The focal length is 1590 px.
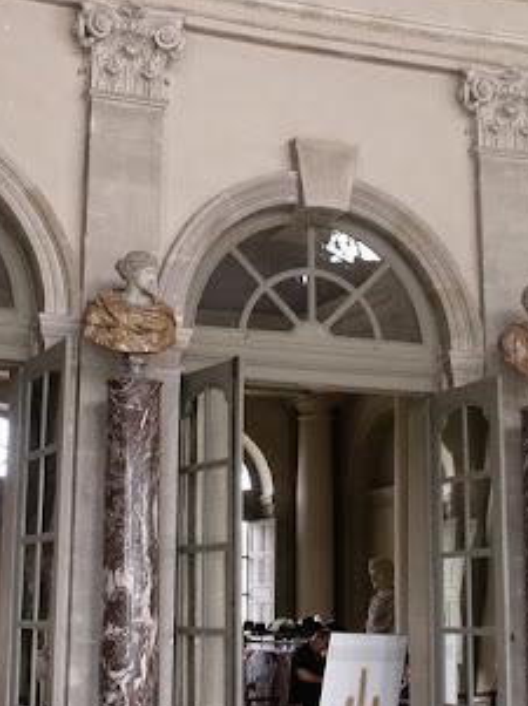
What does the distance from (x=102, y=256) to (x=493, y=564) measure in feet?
9.52

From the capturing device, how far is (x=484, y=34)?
1056 cm

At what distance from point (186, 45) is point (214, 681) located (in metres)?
3.81

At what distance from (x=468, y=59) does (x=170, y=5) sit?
2117 mm

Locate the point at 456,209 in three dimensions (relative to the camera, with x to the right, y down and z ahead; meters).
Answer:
(1.26, -0.94, 10.35)

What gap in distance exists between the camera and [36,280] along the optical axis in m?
9.31

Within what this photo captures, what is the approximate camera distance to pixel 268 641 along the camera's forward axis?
615 inches

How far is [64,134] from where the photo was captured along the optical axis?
369 inches

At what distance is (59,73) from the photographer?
371 inches

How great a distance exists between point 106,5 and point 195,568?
3.38 m

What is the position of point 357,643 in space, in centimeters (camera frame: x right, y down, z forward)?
(60, 184, 1035)

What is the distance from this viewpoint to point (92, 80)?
9.43 meters

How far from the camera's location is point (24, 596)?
9.07 metres

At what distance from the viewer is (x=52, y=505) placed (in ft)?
29.2

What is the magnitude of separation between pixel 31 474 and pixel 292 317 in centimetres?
201

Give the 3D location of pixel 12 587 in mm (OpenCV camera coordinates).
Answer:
(-1407, 1307, 9095)

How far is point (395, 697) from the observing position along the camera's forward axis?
10.5m

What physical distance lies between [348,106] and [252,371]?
186cm
